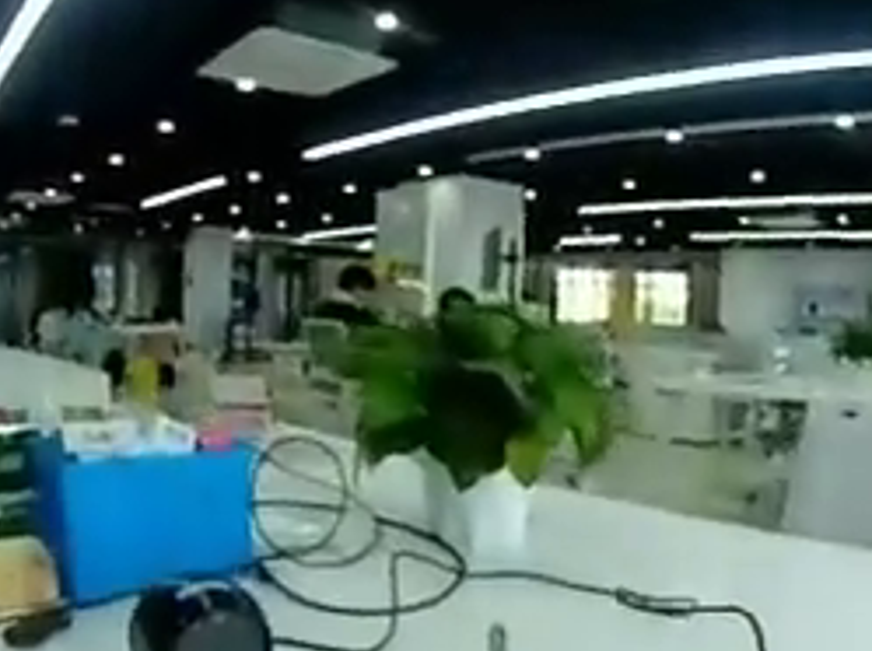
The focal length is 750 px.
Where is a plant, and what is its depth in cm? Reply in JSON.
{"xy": [485, 386], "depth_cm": 83.1}
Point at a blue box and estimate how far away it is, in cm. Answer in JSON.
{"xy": [127, 523], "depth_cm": 64.3}
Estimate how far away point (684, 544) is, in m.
0.958
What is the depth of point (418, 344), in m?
0.852
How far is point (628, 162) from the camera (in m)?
5.029
